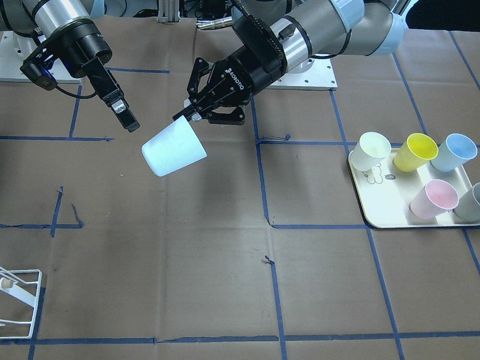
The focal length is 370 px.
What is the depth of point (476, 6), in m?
2.015
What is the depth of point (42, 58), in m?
0.568
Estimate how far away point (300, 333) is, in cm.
75.1
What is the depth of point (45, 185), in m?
0.892
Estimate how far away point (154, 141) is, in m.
0.571
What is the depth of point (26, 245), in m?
0.816
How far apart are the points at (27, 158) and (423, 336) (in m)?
0.977
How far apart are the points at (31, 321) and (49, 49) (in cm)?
52.3
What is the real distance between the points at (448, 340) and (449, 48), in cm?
93.0
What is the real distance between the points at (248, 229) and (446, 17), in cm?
217.1
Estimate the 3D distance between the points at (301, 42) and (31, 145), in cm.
70.7
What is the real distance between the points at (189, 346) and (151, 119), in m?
0.563
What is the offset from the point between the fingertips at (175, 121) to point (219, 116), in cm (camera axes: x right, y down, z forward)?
6.9, -0.6, -2.0
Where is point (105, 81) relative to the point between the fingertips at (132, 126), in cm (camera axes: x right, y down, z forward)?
-2.5, -5.4, -7.9
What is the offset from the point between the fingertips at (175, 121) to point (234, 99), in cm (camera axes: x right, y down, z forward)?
9.2, -3.2, -1.8
